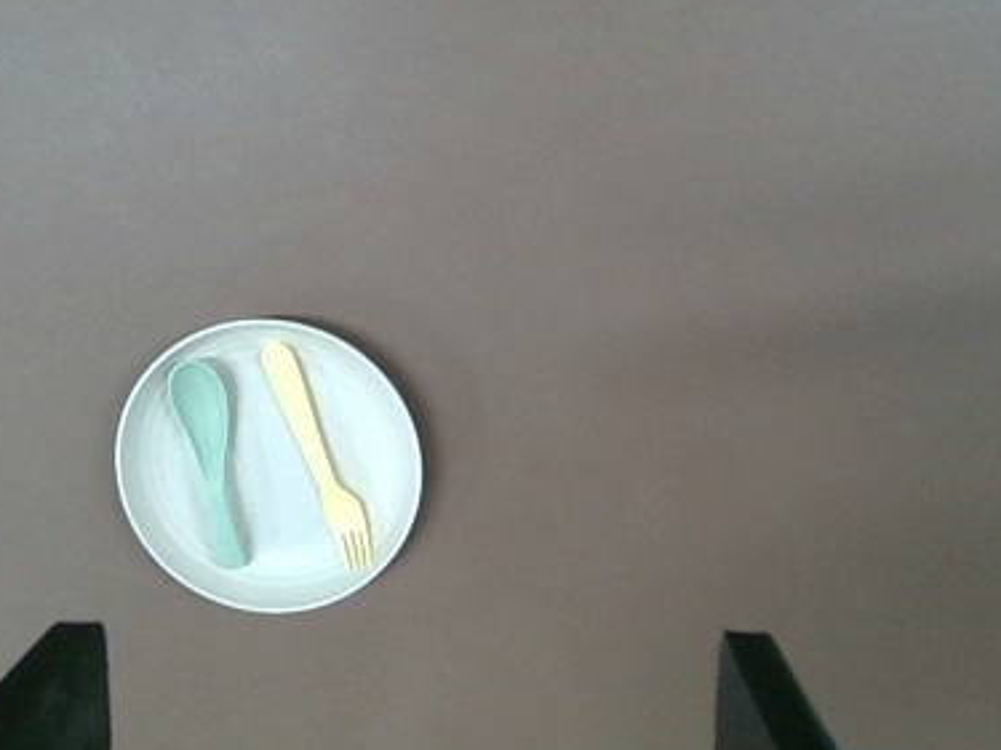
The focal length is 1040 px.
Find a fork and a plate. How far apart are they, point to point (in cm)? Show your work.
Fork: at (313, 452), depth ≈ 67.7 cm
Plate: at (270, 572), depth ≈ 69.8 cm
Difference in the image plane ≈ 9.1 cm
Depth difference = 69.8 - 67.7 = 2.1 cm
Total distance = √(difference in the image plane² + depth difference²) = √(9.1² + 2.1²) = 9.3 cm
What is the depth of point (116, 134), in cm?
65.3
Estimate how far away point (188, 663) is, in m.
0.717
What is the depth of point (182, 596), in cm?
70.8
